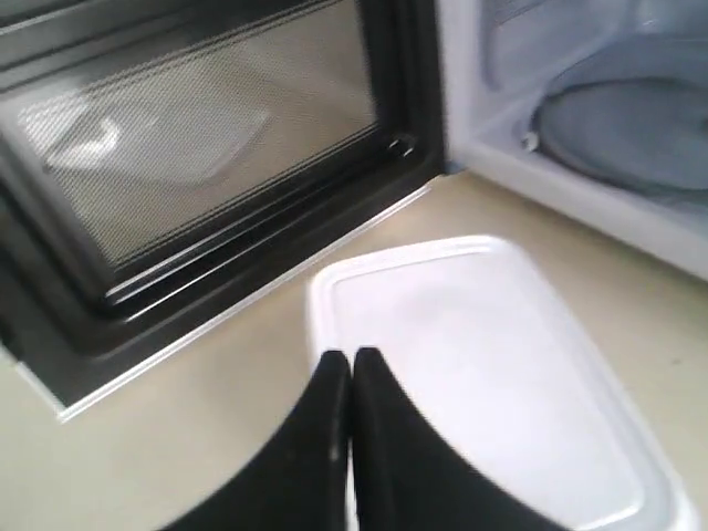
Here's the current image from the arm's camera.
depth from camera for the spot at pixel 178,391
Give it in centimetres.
34.4 cm.
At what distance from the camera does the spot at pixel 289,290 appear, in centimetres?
39.8 cm.
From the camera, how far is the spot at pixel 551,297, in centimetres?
36.5 cm.
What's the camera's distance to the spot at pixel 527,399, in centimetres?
31.1 cm.
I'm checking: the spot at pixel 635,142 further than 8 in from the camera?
Yes.
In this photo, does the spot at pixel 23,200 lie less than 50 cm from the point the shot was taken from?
Yes.
